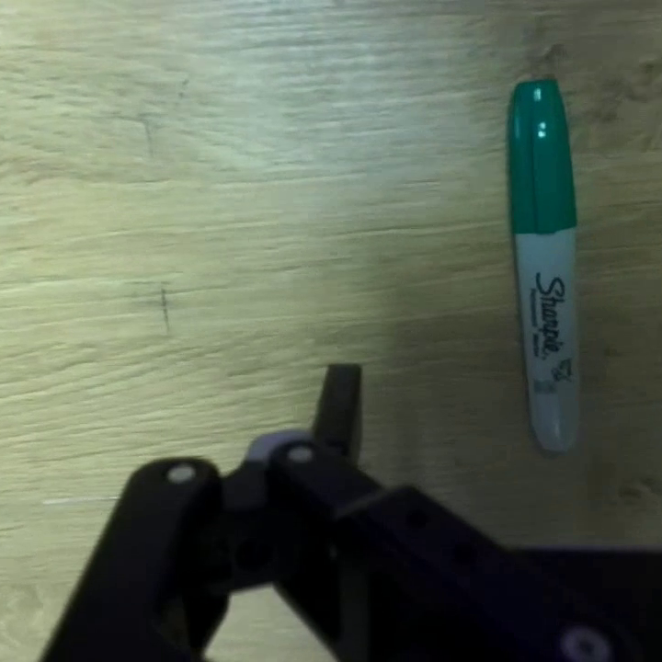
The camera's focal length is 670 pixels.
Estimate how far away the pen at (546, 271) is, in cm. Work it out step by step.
Actual size ≈ 14.3 cm
Endpoints: (533, 81), (560, 453)
Apparent size = √((560 − 533)² + (453 − 81)²) = 373 px
Distance from the camera = focal length × actual size / apparent size = 670 × 14.3 / 373 = 25.7 cm
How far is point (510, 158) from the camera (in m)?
0.243
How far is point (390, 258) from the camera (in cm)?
26.1
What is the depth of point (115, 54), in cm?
23.9
